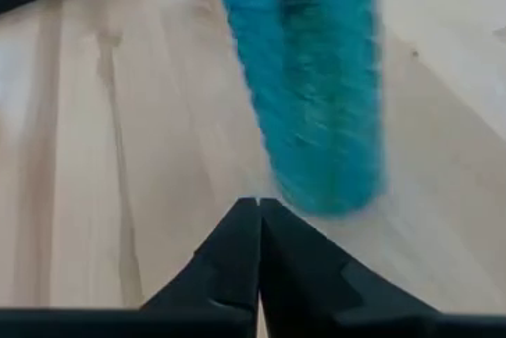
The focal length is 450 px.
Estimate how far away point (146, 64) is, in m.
0.34
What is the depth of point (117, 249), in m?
0.23
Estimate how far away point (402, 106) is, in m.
0.24
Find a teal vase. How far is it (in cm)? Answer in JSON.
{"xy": [312, 64], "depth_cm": 15.2}
